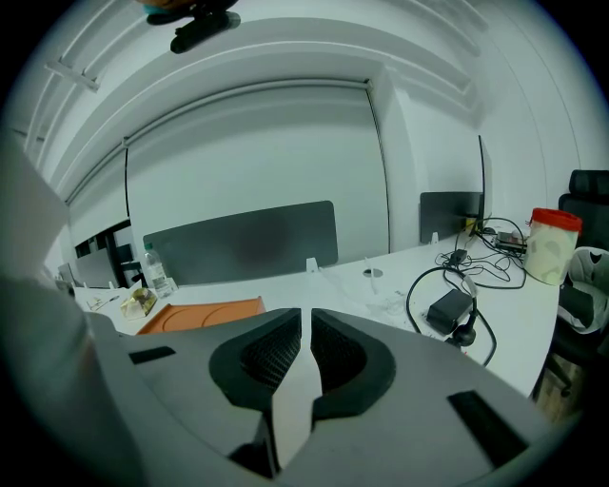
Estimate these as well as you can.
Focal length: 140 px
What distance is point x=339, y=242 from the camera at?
Approximately 81.1 cm.

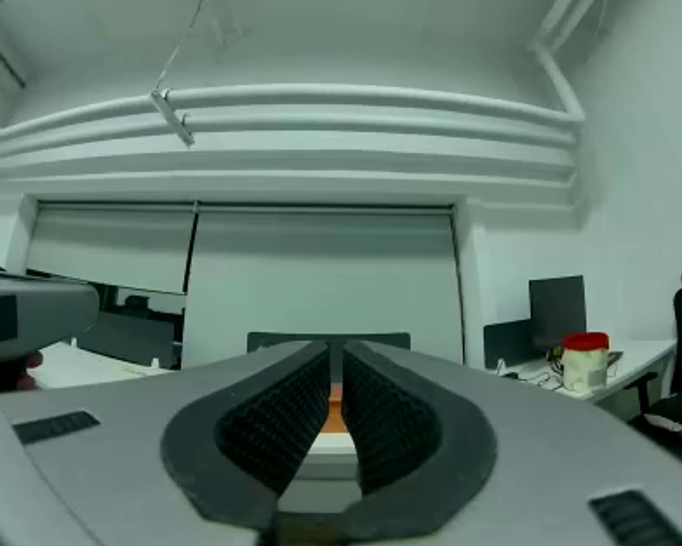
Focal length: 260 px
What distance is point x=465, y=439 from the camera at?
Approximately 5.3 cm.

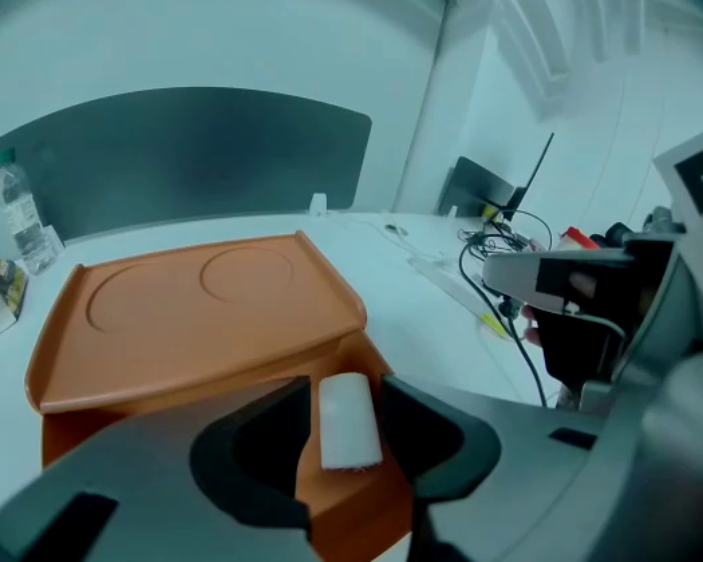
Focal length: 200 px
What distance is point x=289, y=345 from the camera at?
Approximately 13.2 cm.

